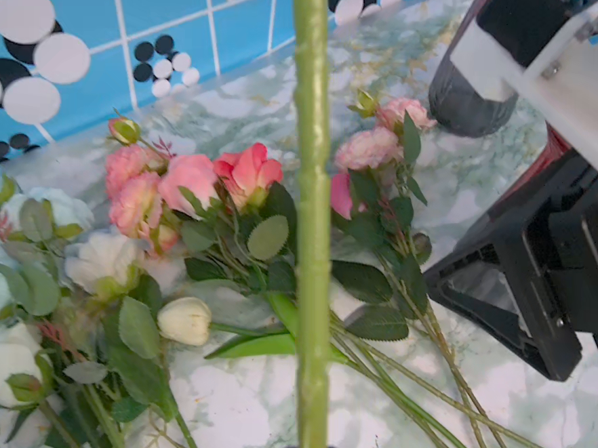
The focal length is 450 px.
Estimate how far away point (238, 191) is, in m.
0.443
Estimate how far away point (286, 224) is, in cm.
42.3
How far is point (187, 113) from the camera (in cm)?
56.8
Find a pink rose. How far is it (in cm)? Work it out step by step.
Pixel: (190, 173)
Endpoints: (186, 155), (190, 214)
Apparent size = sqrt((190 - 186)^2 + (214 - 155)^2) = 59 px
Actual size: about 5.2 cm
Depth = focal length * actual size / apparent size = 450 * 5.2 / 59 = 39.7 cm
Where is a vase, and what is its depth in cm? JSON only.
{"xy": [470, 116], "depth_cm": 54.7}
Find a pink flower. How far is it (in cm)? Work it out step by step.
Pixel: (249, 173)
Endpoints: (238, 153), (266, 198)
Apparent size = sqrt((266 - 238)^2 + (198 - 153)^2) = 53 px
Actual size: about 4.9 cm
Depth = focal length * actual size / apparent size = 450 * 4.9 / 53 = 41.6 cm
